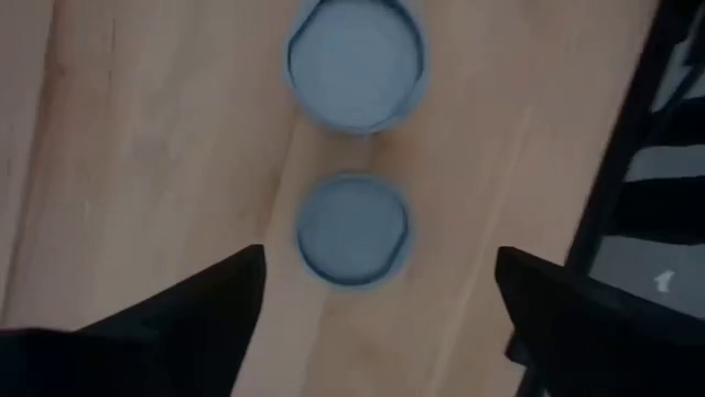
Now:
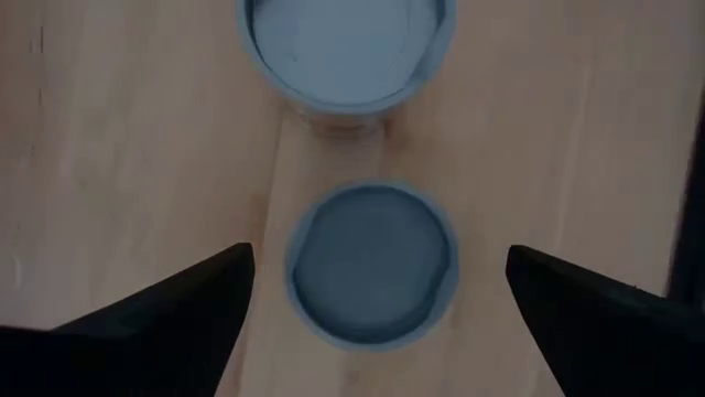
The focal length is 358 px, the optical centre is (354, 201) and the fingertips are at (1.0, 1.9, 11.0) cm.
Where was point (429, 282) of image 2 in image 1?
[393, 246]
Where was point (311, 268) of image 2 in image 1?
[310, 231]
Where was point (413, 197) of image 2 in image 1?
[387, 189]
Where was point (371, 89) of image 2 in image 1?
[364, 118]
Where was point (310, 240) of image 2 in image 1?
[311, 211]
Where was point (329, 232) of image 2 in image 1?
[326, 207]
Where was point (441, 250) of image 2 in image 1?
[403, 222]
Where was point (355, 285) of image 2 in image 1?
[340, 245]
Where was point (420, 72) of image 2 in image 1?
[399, 111]
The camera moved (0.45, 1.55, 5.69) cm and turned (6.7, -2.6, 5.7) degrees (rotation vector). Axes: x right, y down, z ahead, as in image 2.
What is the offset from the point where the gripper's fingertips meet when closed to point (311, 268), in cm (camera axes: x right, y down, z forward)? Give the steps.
Match in image 1: (310, 231)
Lens distortion: small
Corrected for the turn = (310, 231) rotated by (-6.7, 2.6, -5.7) degrees = (331, 277)
Shift in x = 331 - 311 = 20 px
Pixels from centre = 331 - 354 = -23 px
Depth = (focal length * move right - pixels from centre * move ahead) / shift = (358 * 0.45 - (-23) * 5.69) / 20 = (161.1 - (-130.87)) / 20 = 291.97 / 20 = 14.6 cm
Right of the camera = (x - centre x) * depth / focal length = (311 - 354) * 14.6 / 358 = -1.8 cm
Down from the camera = (y - centre y) * depth / focal length = (268 - 201) * 14.6 / 358 = 2.7 cm
From the fingertips = (right, down, depth) - fingertips = (-1.8, 2.7, 14.6) - (1.0, 1.9, 11.0) = (-2.8, 0.8, 3.6) cm
Would closing now pinch that exact spot? no
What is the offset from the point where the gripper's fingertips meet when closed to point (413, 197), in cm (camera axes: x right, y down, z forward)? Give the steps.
Match in image 1: (387, 189)
Lens distortion: small
Corrected for the turn = (387, 189) rotated by (-6.7, 2.6, -5.7) degrees = (404, 227)
Shift in y = 227 - 197 = 30 px
Pixels from centre = 227 - 201 = 26 px
Depth = (focal length * move down - pixels from centre * move ahead) / shift = (358 * 1.55 - 26 * 5.69) / 30 = (554.9 - 147.94) / 30 = 406.96 / 30 = 13.6 cm
Right of the camera = (x - centre x) * depth / focal length = (413 - 354) * 13.6 / 358 = 2.2 cm
Down from the camera = (y - centre y) * depth / focal length = (197 - 201) * 13.6 / 358 = -0.2 cm
From the fingertips = (right, down, depth) - fingertips = (2.2, -0.2, 13.6) - (1.0, 1.9, 11.0) = (1.2, -2.1, 2.6) cm
Would closing now pinch that exact spot? no
